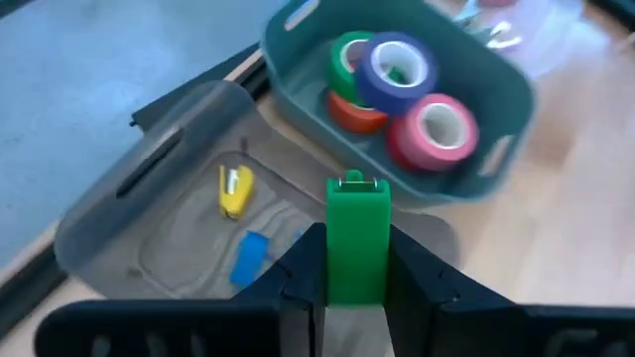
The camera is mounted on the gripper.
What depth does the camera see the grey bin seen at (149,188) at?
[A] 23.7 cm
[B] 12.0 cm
A
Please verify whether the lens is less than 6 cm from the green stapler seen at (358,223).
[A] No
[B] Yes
A
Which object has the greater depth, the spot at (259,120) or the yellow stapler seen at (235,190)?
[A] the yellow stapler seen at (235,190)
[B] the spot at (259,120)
B
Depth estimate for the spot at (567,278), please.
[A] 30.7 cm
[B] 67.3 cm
A
